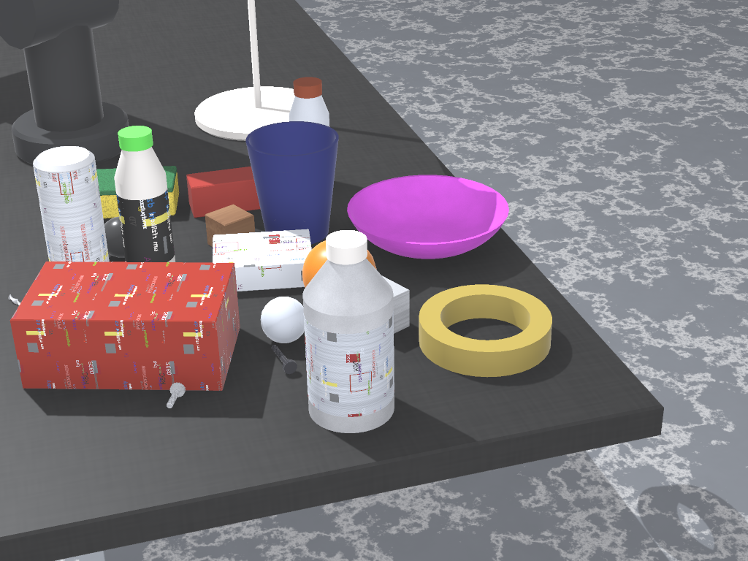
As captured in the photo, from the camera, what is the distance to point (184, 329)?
93.4 cm

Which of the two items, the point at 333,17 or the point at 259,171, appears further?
the point at 333,17

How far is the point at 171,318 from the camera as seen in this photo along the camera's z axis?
0.935 m

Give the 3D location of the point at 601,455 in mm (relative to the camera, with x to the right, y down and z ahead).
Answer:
(381, 293, 2000)

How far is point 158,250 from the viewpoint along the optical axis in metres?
1.113

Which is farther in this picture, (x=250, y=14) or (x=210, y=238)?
(x=250, y=14)

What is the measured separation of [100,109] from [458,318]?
572 mm

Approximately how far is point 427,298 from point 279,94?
0.533 metres

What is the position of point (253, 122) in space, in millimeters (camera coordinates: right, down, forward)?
(-146, -191, 1440)

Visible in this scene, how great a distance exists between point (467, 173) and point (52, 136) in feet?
5.853

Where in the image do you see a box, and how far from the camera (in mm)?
(128, 326), 935 mm

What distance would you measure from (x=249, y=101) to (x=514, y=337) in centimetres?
65.1

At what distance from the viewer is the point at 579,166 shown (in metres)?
3.055

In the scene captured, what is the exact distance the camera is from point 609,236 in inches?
106.65

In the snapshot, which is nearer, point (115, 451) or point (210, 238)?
point (115, 451)

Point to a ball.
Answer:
(283,319)

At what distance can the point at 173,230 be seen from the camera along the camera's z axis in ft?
3.995

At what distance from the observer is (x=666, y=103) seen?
3.443m

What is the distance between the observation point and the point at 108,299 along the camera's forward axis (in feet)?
3.159
